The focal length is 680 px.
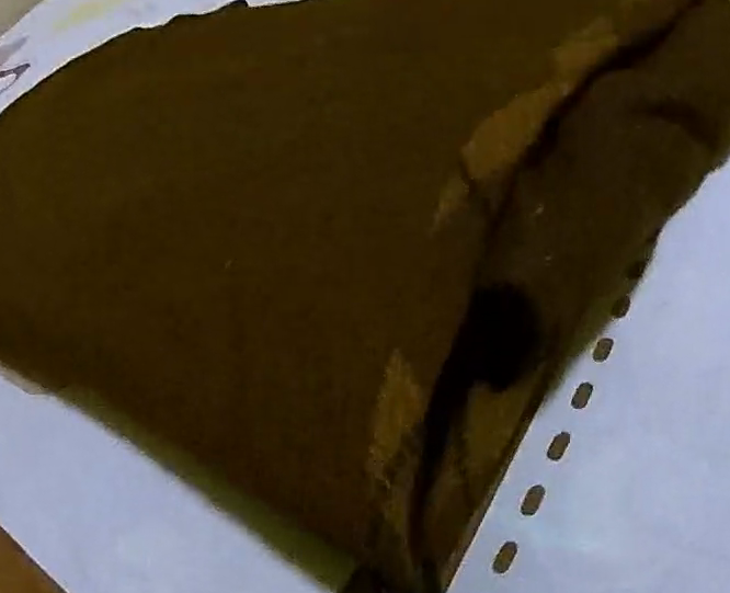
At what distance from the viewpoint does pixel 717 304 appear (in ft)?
0.438

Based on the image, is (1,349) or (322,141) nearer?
(322,141)

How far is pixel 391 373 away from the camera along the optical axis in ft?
0.411

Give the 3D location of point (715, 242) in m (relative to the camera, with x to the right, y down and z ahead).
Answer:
(0.082, -0.015, 0.145)

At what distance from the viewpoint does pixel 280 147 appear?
0.201 meters

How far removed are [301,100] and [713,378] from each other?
15.7cm

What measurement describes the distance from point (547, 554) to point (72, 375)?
0.150 m

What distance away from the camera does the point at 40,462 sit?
18.4 cm

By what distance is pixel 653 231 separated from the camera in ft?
0.495

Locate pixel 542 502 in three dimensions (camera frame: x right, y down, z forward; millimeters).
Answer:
(33, 38, 118)

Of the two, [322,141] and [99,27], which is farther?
[99,27]

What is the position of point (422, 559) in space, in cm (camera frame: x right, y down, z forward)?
(1.0, 4.6, 11.1)

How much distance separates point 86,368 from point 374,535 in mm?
114

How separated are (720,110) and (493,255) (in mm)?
86

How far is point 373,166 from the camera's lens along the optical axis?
172 mm

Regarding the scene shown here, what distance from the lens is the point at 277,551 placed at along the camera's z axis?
0.134 metres

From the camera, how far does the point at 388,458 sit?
0.117 meters

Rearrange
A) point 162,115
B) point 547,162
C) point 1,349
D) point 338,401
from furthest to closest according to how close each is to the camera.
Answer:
point 162,115, point 1,349, point 547,162, point 338,401

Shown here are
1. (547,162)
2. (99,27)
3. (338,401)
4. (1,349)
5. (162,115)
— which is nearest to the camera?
(338,401)

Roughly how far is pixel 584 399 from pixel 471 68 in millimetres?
107

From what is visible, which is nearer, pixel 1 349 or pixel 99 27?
pixel 1 349

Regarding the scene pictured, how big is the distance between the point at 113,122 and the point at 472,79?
18.3 centimetres

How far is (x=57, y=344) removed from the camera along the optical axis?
19.8 cm
